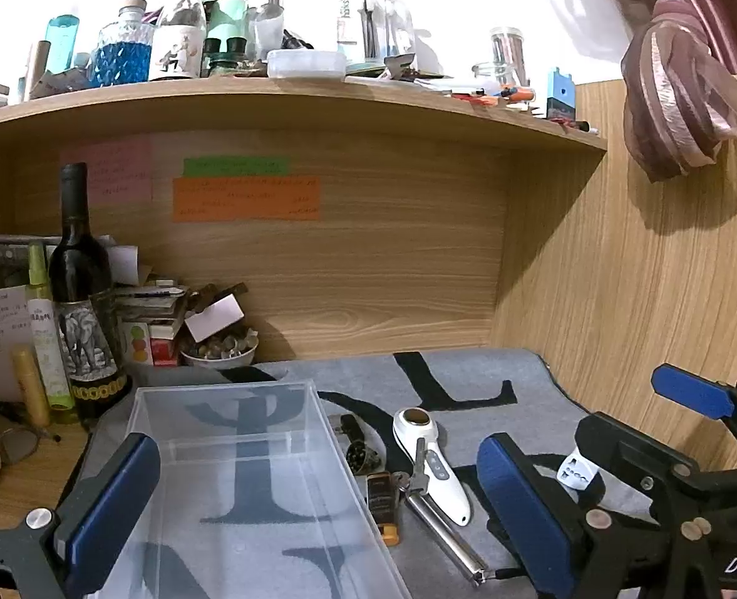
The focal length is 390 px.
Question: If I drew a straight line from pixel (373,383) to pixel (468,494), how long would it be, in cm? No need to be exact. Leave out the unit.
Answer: 22

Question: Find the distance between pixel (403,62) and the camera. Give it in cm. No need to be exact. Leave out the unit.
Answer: 29

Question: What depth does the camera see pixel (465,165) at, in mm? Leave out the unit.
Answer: 581

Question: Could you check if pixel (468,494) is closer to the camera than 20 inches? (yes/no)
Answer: Yes.

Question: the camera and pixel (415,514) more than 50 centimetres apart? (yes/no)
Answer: No.

